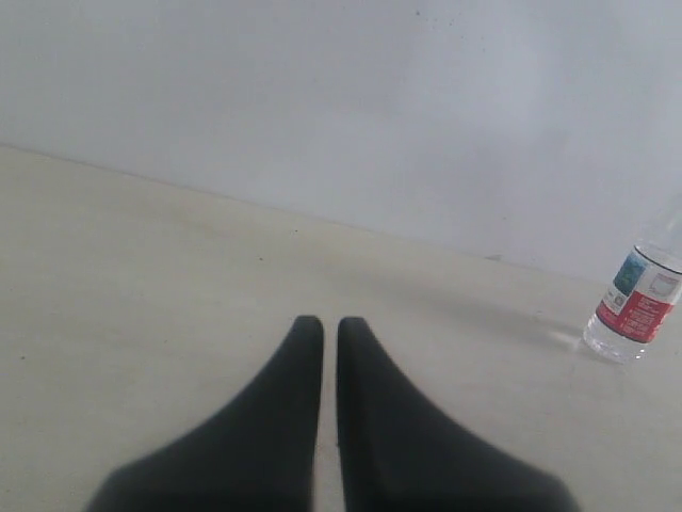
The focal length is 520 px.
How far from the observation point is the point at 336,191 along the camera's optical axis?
66.6 cm

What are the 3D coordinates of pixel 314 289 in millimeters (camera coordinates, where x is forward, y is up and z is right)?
(529, -58, -24)

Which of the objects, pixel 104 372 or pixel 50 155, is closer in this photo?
pixel 104 372

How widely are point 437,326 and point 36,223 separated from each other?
40.4 centimetres

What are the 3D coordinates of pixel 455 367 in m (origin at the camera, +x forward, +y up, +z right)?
(0.471, -0.121, 0.104)

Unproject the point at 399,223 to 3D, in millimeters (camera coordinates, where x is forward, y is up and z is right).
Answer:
(683, 12, 78)

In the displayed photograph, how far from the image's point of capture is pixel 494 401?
44.3 cm

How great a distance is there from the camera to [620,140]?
2.049 ft

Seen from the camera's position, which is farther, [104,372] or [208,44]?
[208,44]

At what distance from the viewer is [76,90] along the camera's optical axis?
61.9 cm

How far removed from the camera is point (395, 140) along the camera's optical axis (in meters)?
0.636

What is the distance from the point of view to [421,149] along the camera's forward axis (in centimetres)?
64.0

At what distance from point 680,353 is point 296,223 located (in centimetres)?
46.8

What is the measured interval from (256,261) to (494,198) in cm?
31.5

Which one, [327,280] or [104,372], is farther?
[327,280]

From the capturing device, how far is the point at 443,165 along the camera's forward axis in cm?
64.8

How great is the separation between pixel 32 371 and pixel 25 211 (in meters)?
0.233

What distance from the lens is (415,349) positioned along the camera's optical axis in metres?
0.481

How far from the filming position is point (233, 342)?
426 millimetres

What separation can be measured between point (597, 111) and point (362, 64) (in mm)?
276

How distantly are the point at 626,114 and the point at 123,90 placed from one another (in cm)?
58.4
